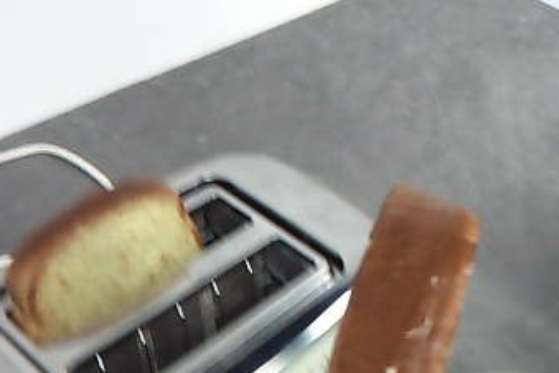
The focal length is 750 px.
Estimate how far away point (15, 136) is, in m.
0.779
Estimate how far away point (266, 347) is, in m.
0.380
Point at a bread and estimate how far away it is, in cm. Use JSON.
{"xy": [116, 250], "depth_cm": 39.4}
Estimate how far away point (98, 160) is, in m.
0.764
